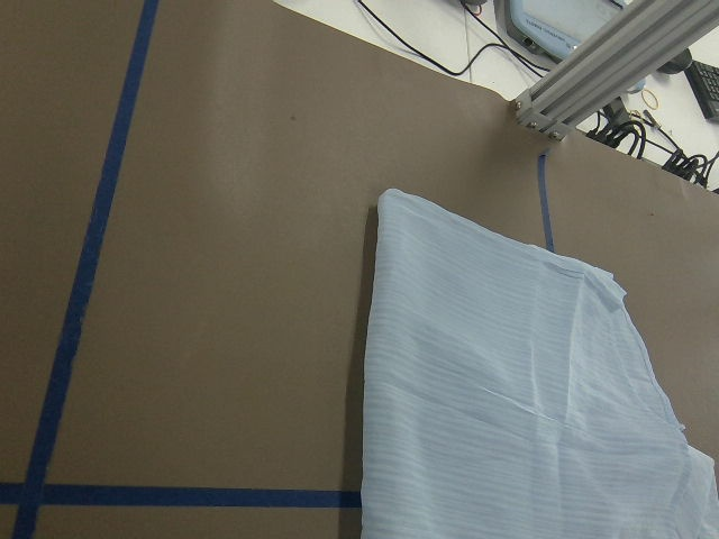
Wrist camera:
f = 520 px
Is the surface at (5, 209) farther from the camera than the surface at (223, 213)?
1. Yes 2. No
2

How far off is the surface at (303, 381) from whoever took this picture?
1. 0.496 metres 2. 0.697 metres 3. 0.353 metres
3

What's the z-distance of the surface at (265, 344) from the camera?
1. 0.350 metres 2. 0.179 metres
1

